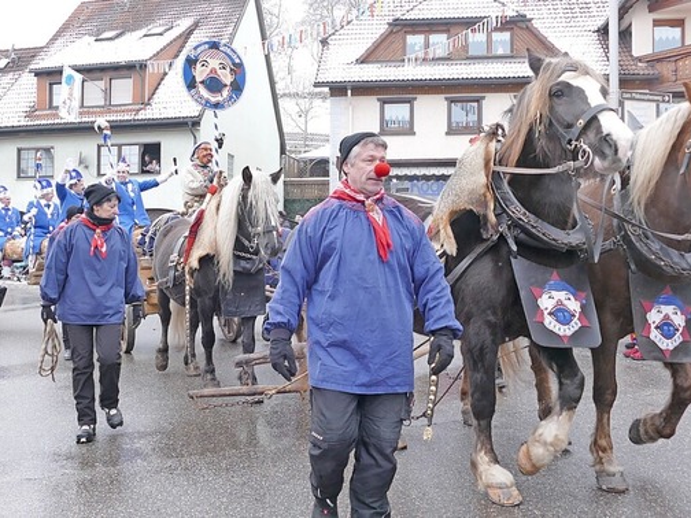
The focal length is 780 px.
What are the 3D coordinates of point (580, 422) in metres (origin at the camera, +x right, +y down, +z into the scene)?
(1.79, 1.25, 5.89)

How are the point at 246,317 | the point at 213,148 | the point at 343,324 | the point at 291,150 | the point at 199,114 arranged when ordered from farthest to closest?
the point at 291,150 > the point at 199,114 > the point at 213,148 > the point at 246,317 > the point at 343,324

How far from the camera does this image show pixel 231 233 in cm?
712

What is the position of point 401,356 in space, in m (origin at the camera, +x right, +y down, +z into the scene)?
(0.24, 0.42, 3.31)

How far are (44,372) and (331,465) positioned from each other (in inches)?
236

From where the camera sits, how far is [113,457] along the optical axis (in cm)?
521

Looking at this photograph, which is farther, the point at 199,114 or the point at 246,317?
the point at 199,114

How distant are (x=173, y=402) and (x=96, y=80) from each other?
79.1 ft

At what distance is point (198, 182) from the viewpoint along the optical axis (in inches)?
356

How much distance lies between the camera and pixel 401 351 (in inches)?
130

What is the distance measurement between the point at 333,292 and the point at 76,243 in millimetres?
3179

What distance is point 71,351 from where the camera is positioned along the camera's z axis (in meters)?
5.72

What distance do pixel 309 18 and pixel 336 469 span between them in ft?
91.6

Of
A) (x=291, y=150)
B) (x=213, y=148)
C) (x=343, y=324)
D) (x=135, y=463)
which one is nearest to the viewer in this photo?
(x=343, y=324)

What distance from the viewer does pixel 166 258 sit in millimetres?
8778

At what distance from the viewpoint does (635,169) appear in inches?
171

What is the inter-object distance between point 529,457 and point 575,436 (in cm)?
157

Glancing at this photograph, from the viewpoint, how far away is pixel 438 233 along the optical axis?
4555 millimetres

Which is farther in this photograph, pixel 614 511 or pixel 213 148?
pixel 213 148

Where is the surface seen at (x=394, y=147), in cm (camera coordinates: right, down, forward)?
(159, -365, 2552)

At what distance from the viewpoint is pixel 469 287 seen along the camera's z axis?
4.29m

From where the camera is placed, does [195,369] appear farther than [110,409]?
Yes

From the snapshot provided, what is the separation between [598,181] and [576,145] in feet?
3.03
